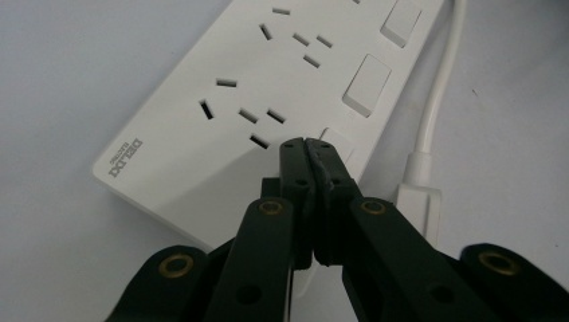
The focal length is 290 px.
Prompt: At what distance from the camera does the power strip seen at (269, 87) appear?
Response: 0.117 m

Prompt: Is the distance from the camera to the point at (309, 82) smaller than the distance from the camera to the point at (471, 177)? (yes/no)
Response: Yes

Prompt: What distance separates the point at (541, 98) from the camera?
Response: 0.196 m

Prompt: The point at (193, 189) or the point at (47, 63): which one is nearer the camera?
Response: The point at (193, 189)

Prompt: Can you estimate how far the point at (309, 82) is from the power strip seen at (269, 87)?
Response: 0.018 m

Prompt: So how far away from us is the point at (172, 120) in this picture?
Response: 0.105 m

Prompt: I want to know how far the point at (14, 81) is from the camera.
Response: 0.119 m

